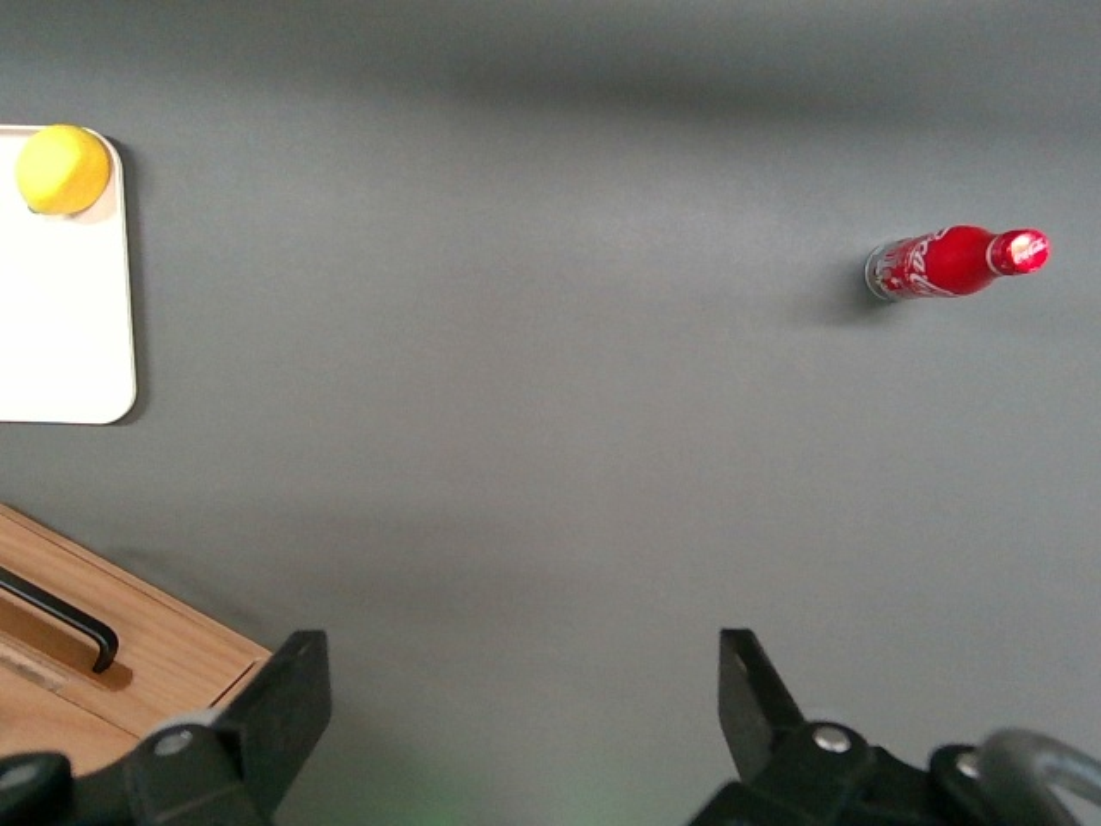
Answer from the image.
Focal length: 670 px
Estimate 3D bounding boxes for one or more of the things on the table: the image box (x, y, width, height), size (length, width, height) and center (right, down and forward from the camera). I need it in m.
1. red coca-cola bottle: [865, 225, 184, 76], [0.045, 0.045, 0.175], [0.288, -0.112, 0.496] m

